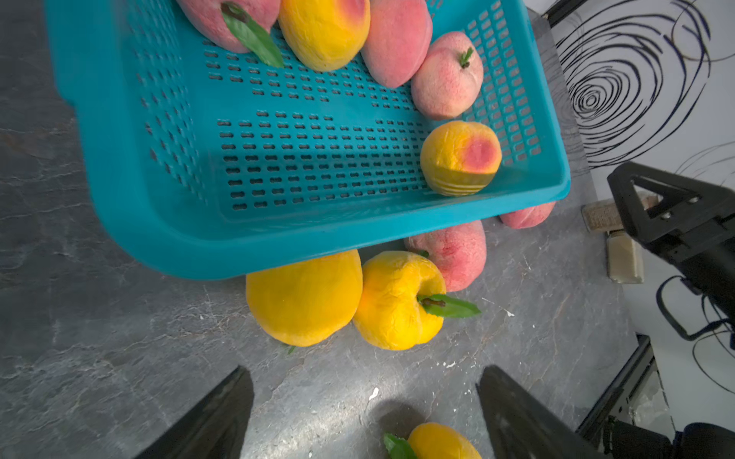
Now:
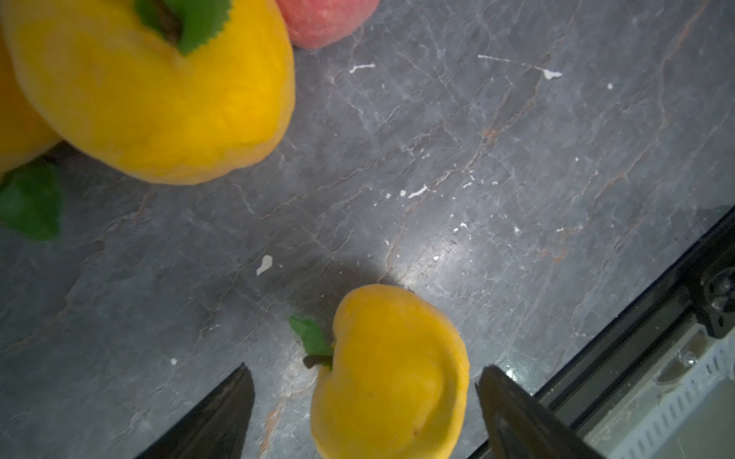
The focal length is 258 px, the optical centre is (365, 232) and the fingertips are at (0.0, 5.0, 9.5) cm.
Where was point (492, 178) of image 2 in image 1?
[484, 365]
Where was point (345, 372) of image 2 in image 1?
out of view
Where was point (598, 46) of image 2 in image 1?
[528, 304]
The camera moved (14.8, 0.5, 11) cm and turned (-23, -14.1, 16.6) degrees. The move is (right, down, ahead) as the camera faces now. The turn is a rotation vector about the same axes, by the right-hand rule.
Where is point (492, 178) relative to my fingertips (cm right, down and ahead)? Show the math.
Same point in image 1: (484, 365)
Lens distortion: small
Corrected for the turn = (484, 365) rotated by (23, 14.1, -16.6) degrees = (578, 214)
Parallax in x = 578 - 492 = 86 px
Pixels from centre = 578 - 365 = 213 px
Depth = (focal length * move right - pixels from centre * move ahead) / parallax = (258 * 14.8 - 213 * 11) / 86 = (3818.4 - 2343) / 86 = 1475.4 / 86 = 17.2 cm
Right of the camera ~ 8.5 cm
Down from the camera ~ -3.4 cm
From the fingertips = (right, down, depth) - fingertips = (8.5, -3.4, 17.2) - (0.0, 5.0, 9.5) = (8.5, -8.4, 7.7) cm
If I closed now, would that point be between the fingertips? no
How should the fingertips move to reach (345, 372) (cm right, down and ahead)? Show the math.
Same point in image 1: out of view, so can't triangulate
Estimated depth ~ 9.9 cm
Right of the camera ~ -0.8 cm
Down from the camera ~ 5.1 cm
From the fingertips = (right, down, depth) - fingertips = (-0.8, 5.1, 9.9) - (0.0, 5.0, 9.5) = (-0.8, 0.1, 0.4) cm
If I closed now, would that point be between the fingertips? yes
